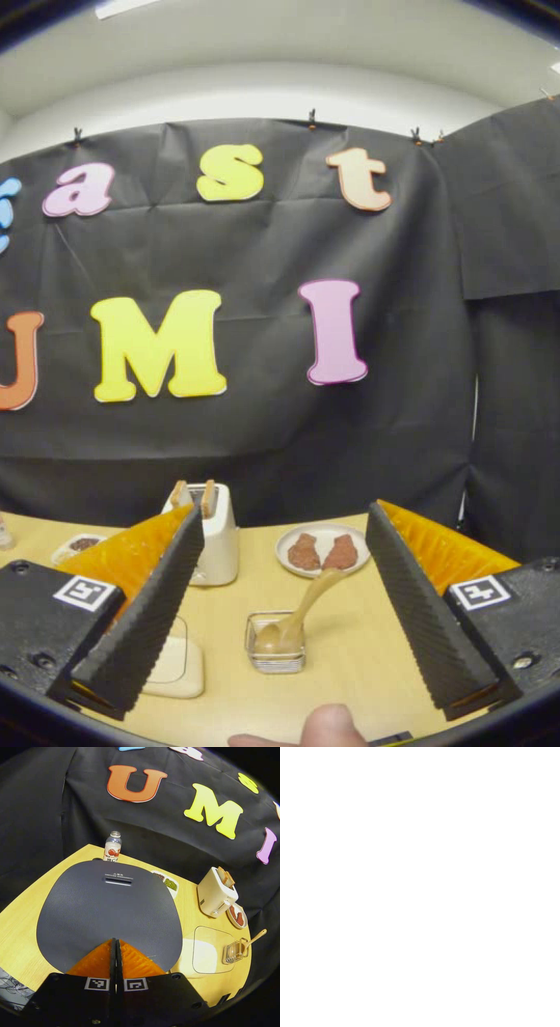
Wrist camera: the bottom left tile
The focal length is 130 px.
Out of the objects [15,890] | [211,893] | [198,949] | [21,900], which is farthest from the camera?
[15,890]

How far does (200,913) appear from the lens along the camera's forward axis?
0.526 m

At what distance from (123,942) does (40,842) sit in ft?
2.633

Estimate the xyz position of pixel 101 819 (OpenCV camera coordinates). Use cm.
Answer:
(-20.1, -43.7, 62.3)

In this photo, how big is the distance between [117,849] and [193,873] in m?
0.542

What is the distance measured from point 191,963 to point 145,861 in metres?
0.655

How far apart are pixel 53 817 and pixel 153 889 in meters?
0.772

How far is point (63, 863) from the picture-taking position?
1.581ft

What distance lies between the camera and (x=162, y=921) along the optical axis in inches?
6.71

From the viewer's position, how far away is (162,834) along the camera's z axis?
663mm

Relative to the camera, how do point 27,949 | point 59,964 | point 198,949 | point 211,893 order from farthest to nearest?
point 211,893
point 198,949
point 27,949
point 59,964

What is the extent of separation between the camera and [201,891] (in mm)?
567

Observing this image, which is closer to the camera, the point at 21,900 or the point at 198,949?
the point at 21,900

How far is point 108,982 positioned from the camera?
2.25 inches

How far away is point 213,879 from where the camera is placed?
1.637 ft

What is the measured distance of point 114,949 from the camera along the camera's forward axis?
4.38 inches

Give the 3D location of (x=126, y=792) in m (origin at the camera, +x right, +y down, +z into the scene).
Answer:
(-0.044, -0.575, 0.508)

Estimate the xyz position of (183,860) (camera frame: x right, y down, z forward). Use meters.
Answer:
(0.265, -0.179, 0.742)

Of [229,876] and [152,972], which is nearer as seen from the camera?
[152,972]

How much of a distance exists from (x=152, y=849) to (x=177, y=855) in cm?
14.7

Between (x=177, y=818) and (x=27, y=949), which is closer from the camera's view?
(x=27, y=949)

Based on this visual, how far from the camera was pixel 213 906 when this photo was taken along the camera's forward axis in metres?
0.469

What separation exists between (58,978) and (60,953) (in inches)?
2.38
